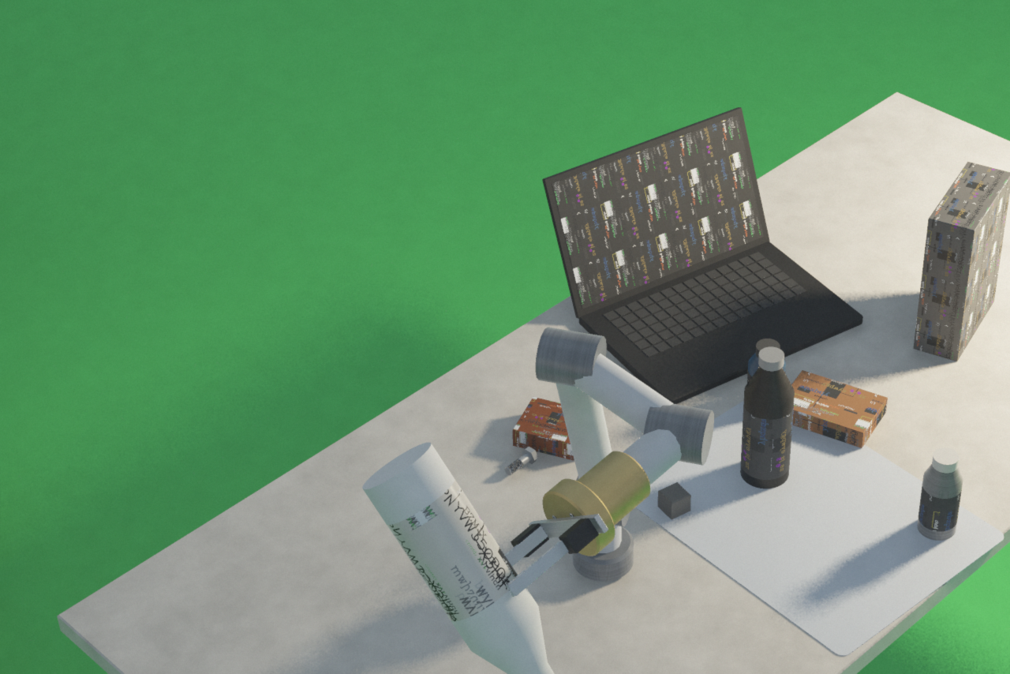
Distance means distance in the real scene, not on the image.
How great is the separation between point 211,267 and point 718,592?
2362 mm

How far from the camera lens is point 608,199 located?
2.713 m

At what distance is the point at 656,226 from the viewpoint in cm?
275.4

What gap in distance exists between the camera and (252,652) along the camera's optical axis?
7.447 feet

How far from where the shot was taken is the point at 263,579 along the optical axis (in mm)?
2361

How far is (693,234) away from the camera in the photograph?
278.4cm

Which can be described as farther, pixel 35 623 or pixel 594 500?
pixel 35 623

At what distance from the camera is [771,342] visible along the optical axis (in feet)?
8.281

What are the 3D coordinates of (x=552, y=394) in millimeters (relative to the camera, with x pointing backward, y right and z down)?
(-2612, 63, 75)

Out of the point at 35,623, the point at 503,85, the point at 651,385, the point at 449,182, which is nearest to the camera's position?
the point at 651,385

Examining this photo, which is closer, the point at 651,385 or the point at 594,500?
the point at 594,500

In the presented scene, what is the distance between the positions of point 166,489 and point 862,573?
1.884 metres

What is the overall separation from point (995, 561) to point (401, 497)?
2.098 meters

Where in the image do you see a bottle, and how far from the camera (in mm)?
[767, 423], 2387 mm

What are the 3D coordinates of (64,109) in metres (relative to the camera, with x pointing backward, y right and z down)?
(-5.015, -1.110, -0.573)

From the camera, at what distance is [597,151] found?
477.1cm

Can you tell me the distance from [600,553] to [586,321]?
1.556ft

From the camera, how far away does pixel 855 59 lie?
5.067 meters
